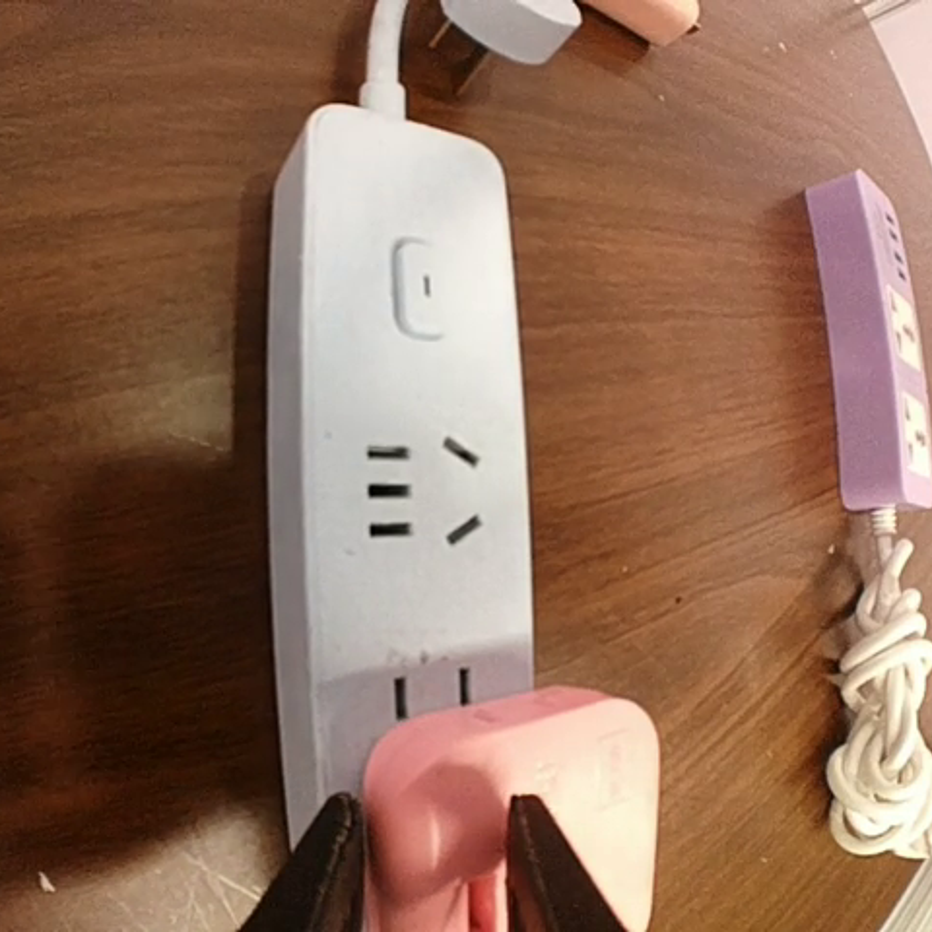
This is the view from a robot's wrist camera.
> Is the gripper located right or left of the pink plug near <565, 767> in the camera view?
Left
> Looking from the light grey power strip near <400, 486> in the image, is the pink plug near <565, 767> up or down?
Down
> Can you tell me whether moving the gripper 6 cm forward would bring its fingertips beyond the light grey power strip near <400, 486>?
Yes
> When the pink plug near <565, 767> is moved to the light grey power strip near <400, 486>, does it go right or left in the photo?
Left
> Does a forward move of 2 cm leave the gripper's fingertips short of the pink plug near <565, 767>?
No
